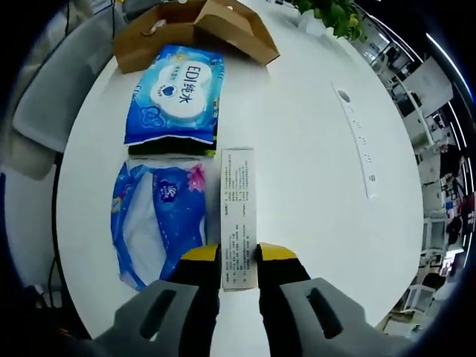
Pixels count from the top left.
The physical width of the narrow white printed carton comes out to 2.7 centimetres.
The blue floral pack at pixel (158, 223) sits 10.7 centimetres from the camera.
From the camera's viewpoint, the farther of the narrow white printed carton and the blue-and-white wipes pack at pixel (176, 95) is the blue-and-white wipes pack.
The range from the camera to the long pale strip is 25.5 centimetres.
